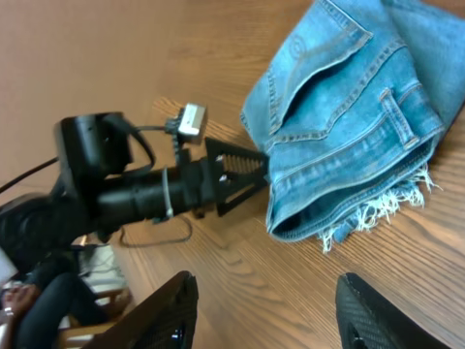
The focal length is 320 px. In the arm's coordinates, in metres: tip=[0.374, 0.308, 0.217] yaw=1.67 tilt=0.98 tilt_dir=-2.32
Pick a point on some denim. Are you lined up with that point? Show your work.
Denim: pixel (357, 97)
Spot straight below the gripper: (463, 266)
Offset right in the image ≈ -0.046 m
Offset up in the image ≈ 0.140 m
Image right, in the arm's axes = (cos(yaw), sin(yaw)) = (cos(1.67), sin(1.67)) = (-0.099, 0.995)
Image up, in the arm's axes = (-sin(yaw), cos(yaw)) = (-0.995, -0.099)
Move = offset right × image right + offset up × image up = -0.046 × (-0.099, 0.995) + 0.140 × (-0.995, -0.099) = (-0.135, -0.060) m
Target = tip + move = (0.374, 0.308) + (-0.135, -0.060) = (0.239, 0.248) m
Distance to move = √((-0.135)² + (-0.060)²) = 0.148 m
Lined up (within 0.02 m)? 0.148 ≥ 0.02, so no
